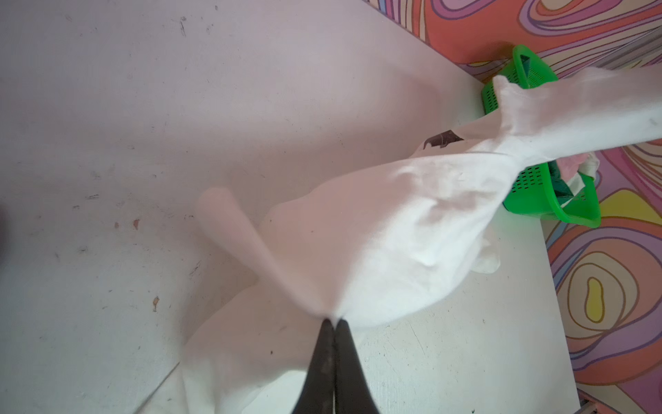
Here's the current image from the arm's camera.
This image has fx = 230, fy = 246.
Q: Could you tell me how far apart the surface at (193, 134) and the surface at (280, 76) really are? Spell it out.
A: Five inches
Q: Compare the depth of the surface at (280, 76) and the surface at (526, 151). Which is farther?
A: The surface at (280, 76)
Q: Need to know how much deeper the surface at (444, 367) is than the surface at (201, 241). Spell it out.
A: Four inches
